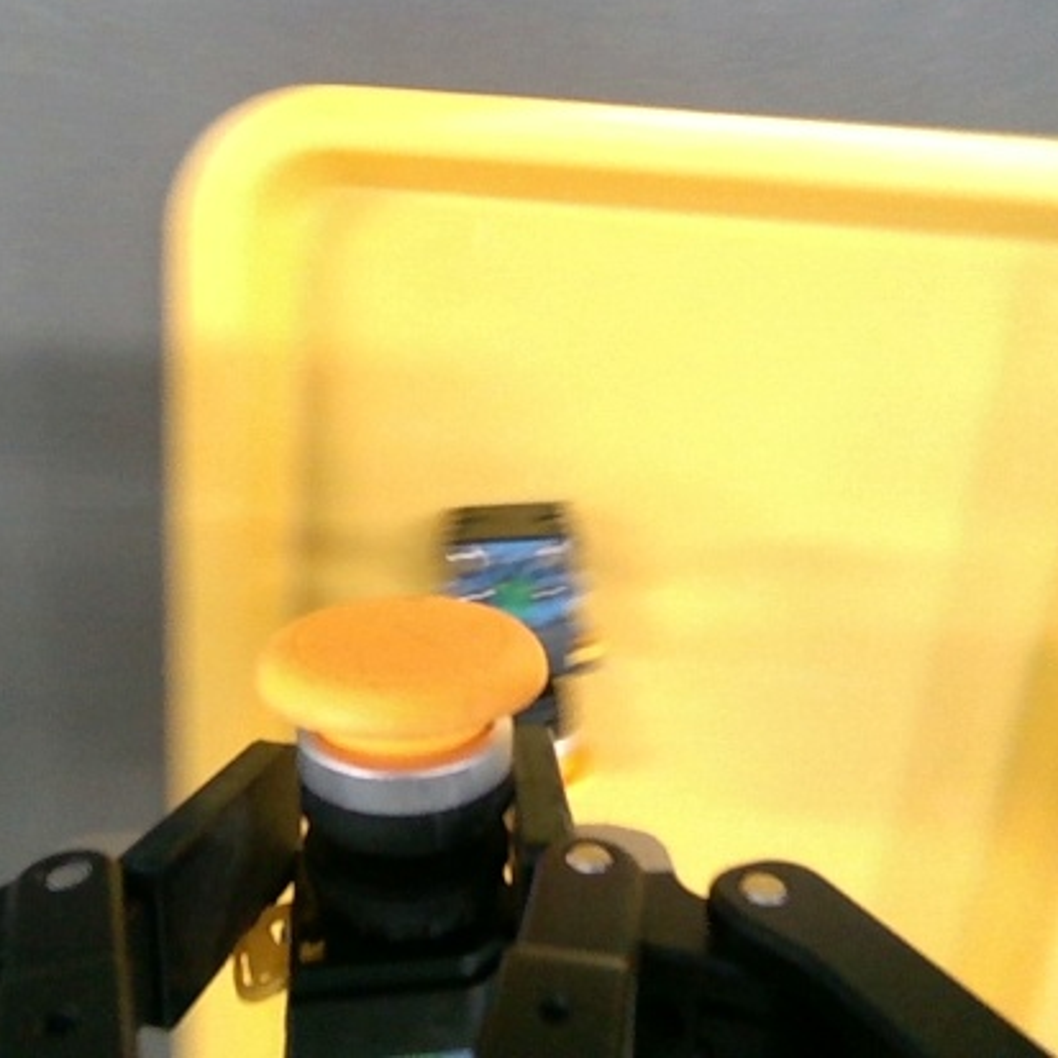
(1) Does the orange-yellow button stretch wider than 9 cm? (yes/no)
Solution: No
(2) What's the depth of the orange-yellow button in this frame?
Solution: Its depth is about 13 cm.
